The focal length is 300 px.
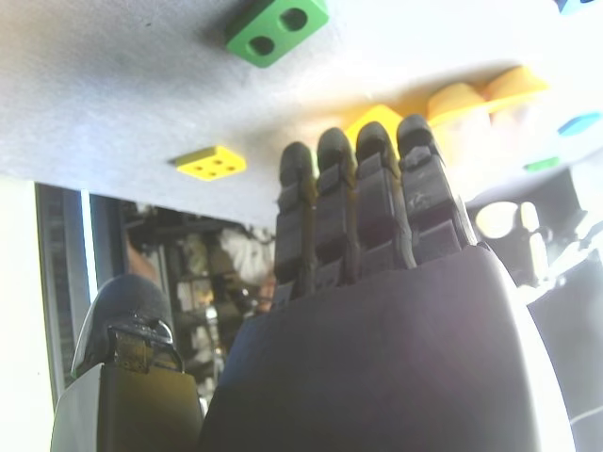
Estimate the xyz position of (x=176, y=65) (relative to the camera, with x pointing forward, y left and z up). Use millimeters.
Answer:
(152, 75, 85)

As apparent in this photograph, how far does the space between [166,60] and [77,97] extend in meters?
0.06

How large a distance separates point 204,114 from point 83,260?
1.199 ft

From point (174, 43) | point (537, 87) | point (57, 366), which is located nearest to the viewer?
point (174, 43)

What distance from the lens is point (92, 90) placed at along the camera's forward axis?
0.16 meters

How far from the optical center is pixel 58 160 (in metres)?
0.21

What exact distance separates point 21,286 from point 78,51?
1.191 feet

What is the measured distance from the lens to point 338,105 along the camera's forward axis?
0.706 feet

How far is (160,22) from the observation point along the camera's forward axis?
126 mm

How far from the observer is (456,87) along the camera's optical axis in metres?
0.21

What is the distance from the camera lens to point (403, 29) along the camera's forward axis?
0.15 m

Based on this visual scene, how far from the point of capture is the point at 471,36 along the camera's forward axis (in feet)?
0.55

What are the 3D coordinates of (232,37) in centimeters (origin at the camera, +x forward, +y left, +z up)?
(13.0, 4.0, 8.6)

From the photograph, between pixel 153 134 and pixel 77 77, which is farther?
pixel 153 134

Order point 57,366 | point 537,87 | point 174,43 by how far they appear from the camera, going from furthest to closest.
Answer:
point 57,366 → point 537,87 → point 174,43

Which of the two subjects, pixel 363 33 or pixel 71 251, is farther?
pixel 71 251

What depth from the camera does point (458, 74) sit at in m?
0.20

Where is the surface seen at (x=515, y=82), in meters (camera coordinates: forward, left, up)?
(0.201, -0.137, 0.102)

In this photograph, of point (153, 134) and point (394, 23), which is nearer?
point (394, 23)

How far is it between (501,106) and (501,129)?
0.02 metres

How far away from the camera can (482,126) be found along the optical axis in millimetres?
206

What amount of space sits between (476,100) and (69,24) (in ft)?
0.76

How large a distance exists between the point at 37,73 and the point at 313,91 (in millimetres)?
147
